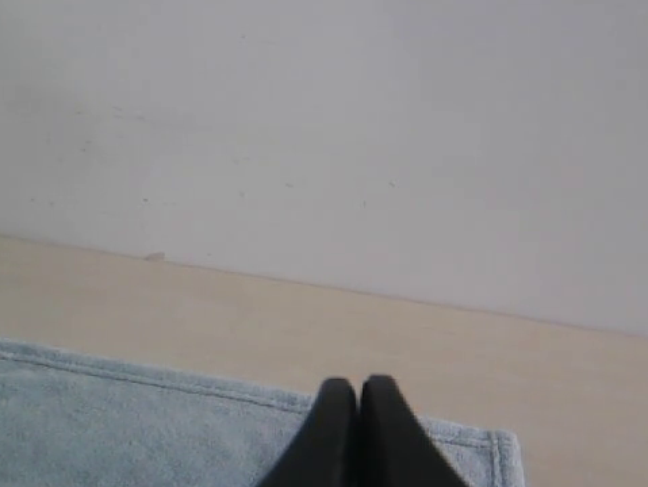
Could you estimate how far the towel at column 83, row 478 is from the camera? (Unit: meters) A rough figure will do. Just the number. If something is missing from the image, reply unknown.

0.41

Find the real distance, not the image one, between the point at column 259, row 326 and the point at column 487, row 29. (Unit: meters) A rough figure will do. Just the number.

0.34

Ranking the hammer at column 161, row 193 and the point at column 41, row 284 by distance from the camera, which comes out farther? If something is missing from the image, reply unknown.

unknown

